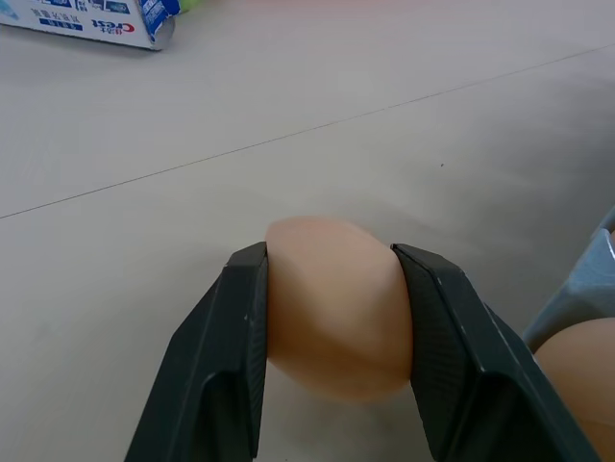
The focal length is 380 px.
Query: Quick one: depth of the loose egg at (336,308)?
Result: about 7.8 cm
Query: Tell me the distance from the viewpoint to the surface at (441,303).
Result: about 6.8 cm
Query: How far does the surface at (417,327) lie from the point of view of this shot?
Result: about 7.8 cm
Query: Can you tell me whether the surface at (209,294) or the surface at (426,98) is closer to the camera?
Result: the surface at (209,294)
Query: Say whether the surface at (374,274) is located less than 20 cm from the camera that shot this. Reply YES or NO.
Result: YES
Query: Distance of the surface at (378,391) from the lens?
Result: about 7.9 cm
